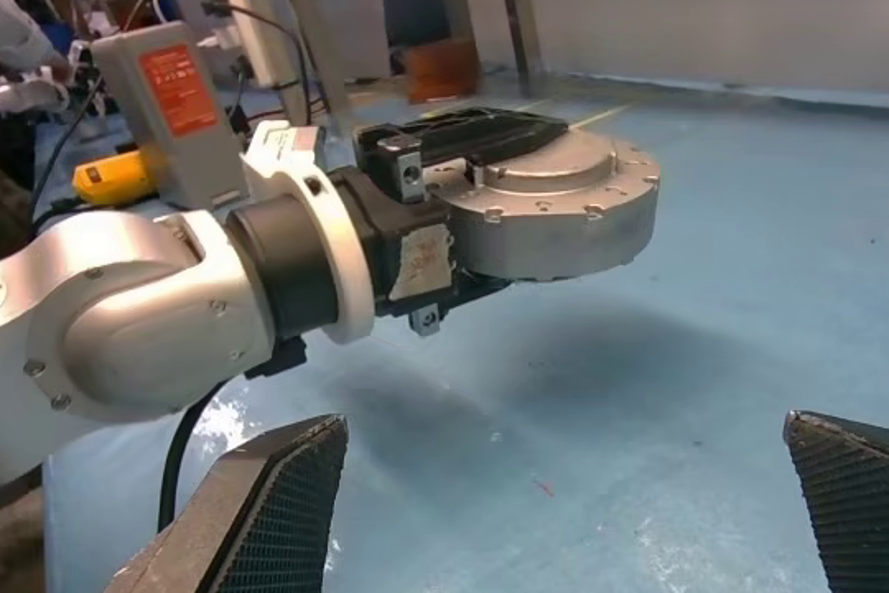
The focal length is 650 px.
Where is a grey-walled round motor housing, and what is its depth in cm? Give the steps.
Position in the image: (565, 210)
Opposite edges: (453, 234), (659, 182)
Apparent size = sqrt((659 - 453)^2 + (234 - 182)^2) = 212 px
True size ≈ 7.8 cm
Depth = focal length * true size / apparent size = 650 * 7.8 / 212 = 23.9 cm
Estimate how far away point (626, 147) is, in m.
0.269
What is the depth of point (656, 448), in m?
0.249
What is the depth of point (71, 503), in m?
0.293
